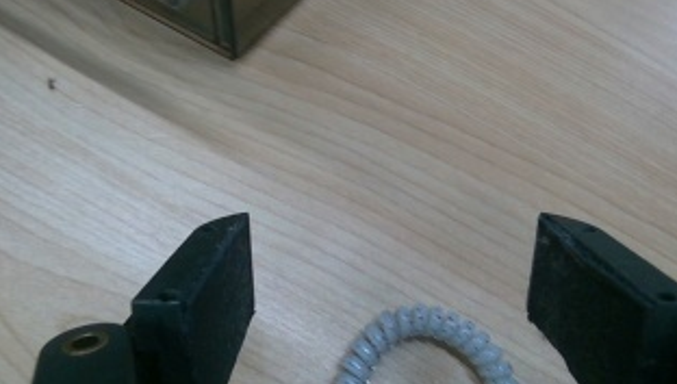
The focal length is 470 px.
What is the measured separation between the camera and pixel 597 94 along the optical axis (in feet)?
0.62

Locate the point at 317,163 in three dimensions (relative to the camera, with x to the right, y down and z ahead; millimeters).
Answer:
(-7, -9, 158)

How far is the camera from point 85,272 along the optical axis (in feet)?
0.44

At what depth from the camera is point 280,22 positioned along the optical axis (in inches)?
7.40

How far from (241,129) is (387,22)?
0.08 m

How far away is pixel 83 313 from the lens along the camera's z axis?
0.420 feet

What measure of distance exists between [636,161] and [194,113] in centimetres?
16.2

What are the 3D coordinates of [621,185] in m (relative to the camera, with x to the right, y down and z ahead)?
(0.103, -0.002, 0.167)

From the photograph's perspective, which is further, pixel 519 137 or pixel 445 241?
pixel 519 137

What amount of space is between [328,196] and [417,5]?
10.0 centimetres

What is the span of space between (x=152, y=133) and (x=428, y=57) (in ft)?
0.35

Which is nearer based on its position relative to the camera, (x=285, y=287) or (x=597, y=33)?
(x=285, y=287)

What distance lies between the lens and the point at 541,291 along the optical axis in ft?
0.31

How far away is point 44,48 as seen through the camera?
0.558 feet

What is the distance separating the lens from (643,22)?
0.699 ft

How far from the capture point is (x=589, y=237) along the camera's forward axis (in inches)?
3.30

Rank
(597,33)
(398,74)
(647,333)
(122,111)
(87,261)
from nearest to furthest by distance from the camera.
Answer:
(647,333) < (87,261) < (122,111) < (398,74) < (597,33)

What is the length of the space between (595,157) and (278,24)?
13.0cm

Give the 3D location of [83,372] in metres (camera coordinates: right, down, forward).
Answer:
(-0.032, 0.022, 0.058)

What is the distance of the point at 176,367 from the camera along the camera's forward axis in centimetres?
6.7

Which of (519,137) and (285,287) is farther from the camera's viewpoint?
(519,137)

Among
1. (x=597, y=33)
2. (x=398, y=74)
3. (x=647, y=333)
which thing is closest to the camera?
(x=647, y=333)

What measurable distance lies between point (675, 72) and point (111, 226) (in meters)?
0.23
